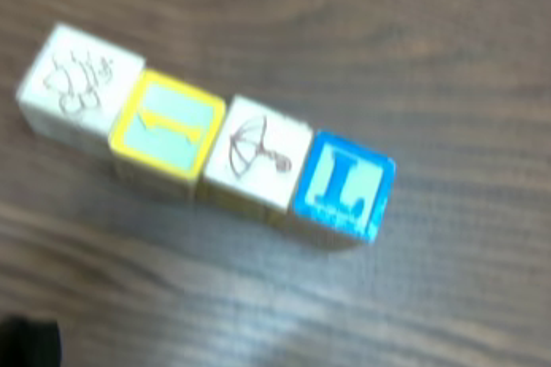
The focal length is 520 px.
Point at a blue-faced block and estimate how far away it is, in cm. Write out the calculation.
Pixel: (343, 188)
Endpoints: (300, 177), (385, 205)
Span in the image = √((385 - 300)² + (205 - 177)²) = 89 px
Physical span ≈ 2.9 cm
Distance from the camera = focal length · physical span / span in the image = 520 · 2.9 / 89 = 16.9 cm
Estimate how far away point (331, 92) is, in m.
0.213
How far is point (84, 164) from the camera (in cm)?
18.3
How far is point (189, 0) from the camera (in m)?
0.211
